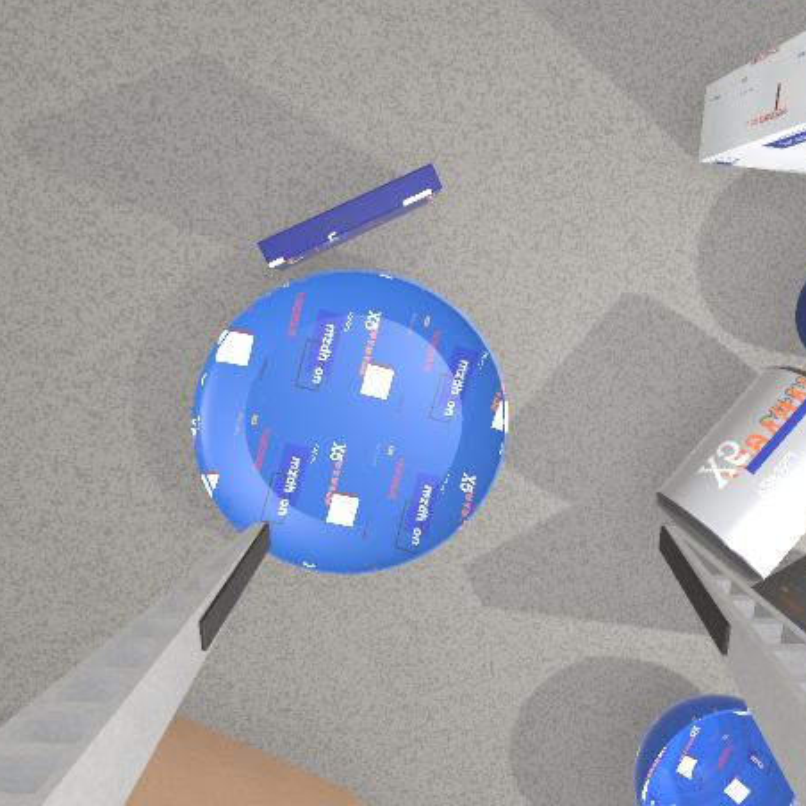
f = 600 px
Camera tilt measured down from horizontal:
78 deg
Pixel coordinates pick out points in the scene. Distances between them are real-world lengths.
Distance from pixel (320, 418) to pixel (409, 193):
13.6 cm
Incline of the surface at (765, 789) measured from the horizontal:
67 deg
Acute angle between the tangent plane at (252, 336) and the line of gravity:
65 deg
